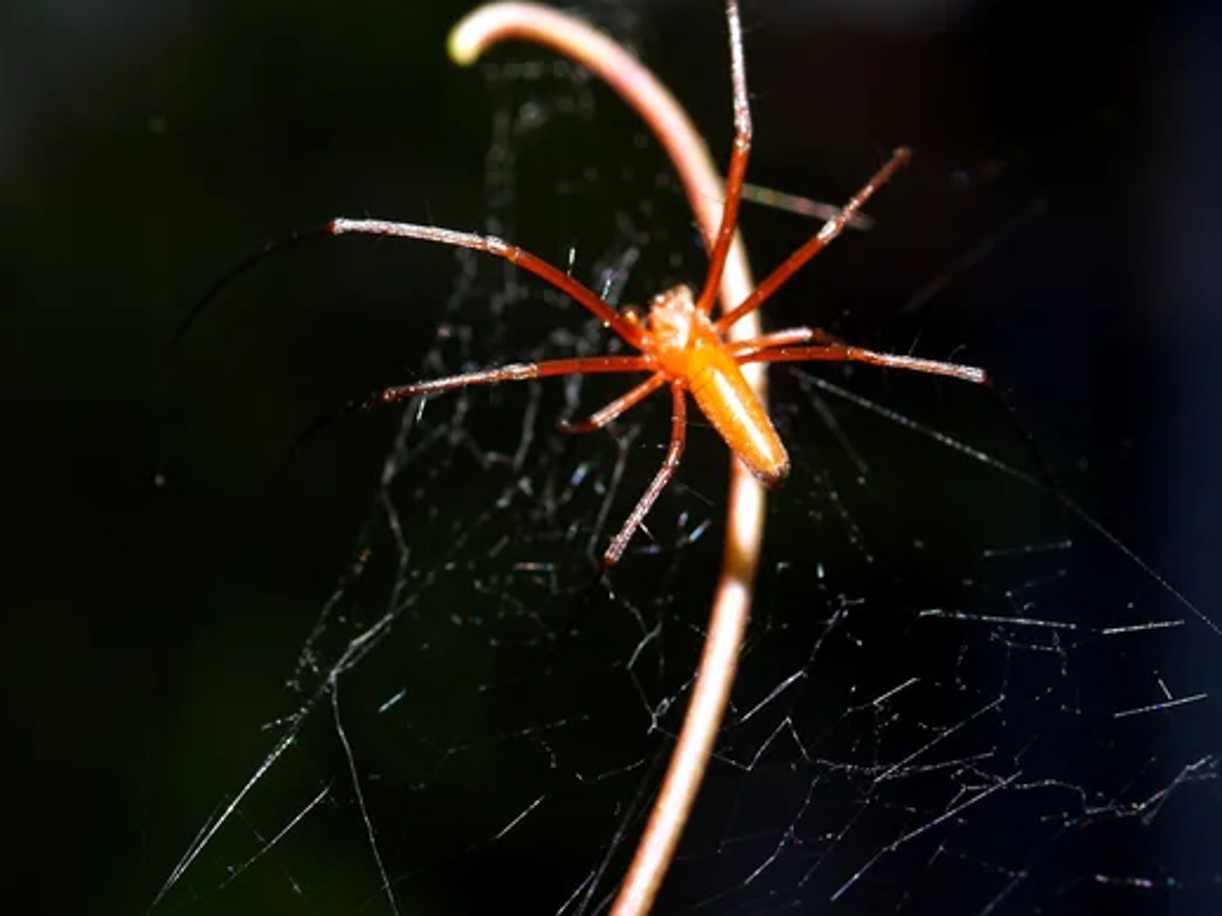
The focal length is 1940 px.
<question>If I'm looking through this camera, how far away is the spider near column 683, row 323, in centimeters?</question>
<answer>18.0 centimeters</answer>
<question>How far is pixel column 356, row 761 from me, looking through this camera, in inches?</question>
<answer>7.2 inches</answer>
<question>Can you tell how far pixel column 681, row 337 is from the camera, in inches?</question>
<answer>7.1 inches</answer>
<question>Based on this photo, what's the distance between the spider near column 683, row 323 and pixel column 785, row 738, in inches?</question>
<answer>1.6 inches</answer>
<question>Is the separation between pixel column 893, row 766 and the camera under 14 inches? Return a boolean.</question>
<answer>true</answer>
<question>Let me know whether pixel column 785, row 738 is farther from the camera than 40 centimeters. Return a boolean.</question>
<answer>false</answer>
